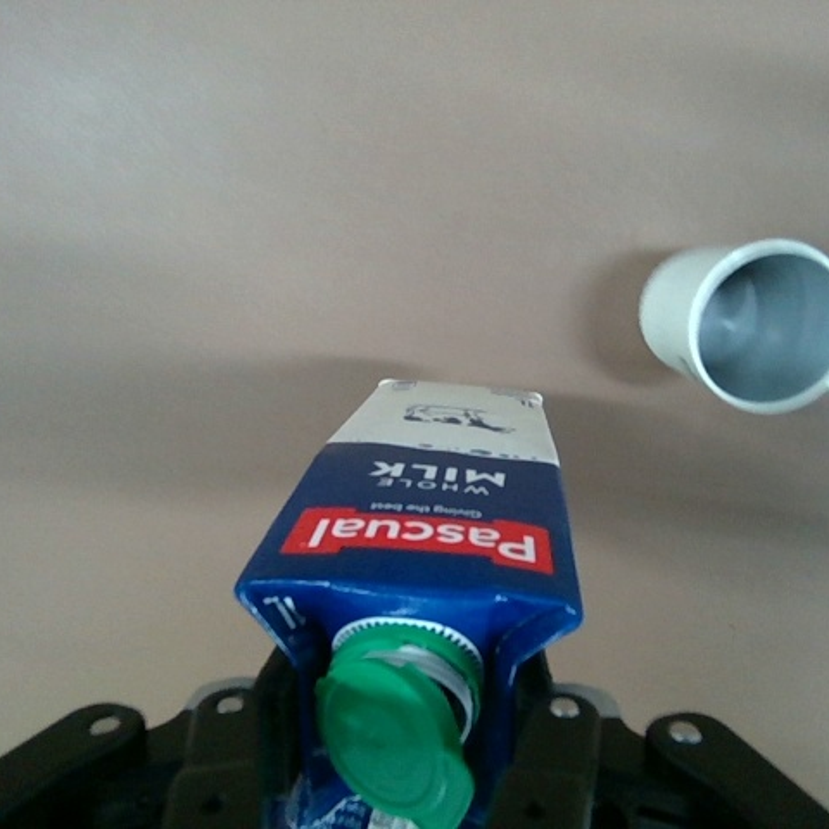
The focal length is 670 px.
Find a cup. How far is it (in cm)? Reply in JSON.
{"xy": [755, 320], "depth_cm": 40.9}
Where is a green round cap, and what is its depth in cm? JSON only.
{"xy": [387, 724], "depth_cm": 12.2}
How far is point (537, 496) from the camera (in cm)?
17.0
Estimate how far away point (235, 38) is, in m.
0.371
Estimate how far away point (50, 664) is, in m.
0.464
